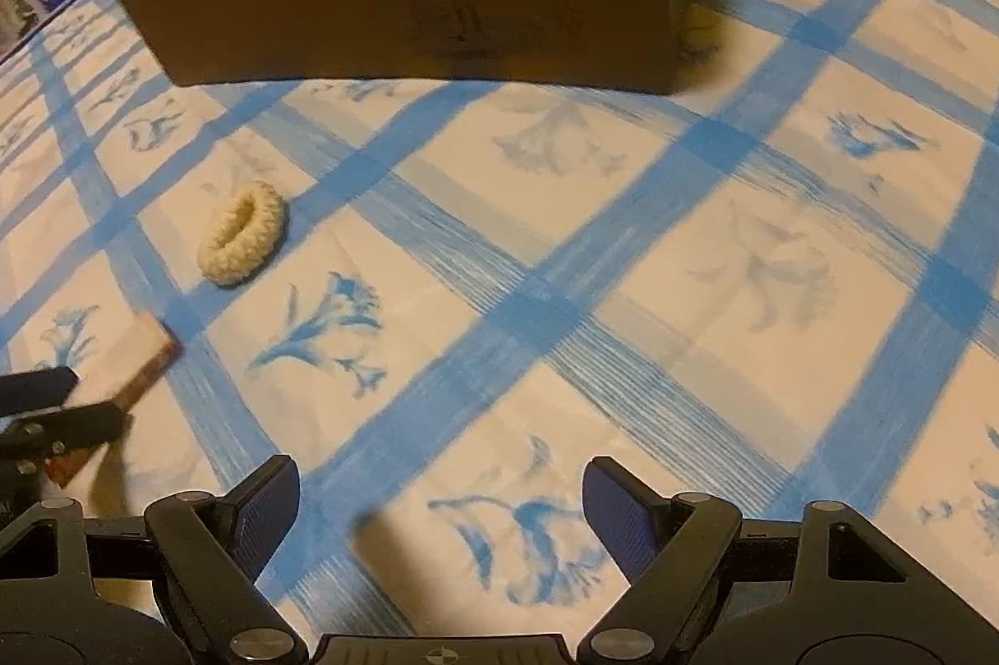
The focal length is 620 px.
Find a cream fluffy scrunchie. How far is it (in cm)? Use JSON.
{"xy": [244, 231], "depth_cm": 25.6}
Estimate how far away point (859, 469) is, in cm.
15.1
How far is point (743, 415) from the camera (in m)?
0.17
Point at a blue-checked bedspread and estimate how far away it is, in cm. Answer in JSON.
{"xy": [814, 272], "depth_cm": 18.9}
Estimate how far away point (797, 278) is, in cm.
19.1
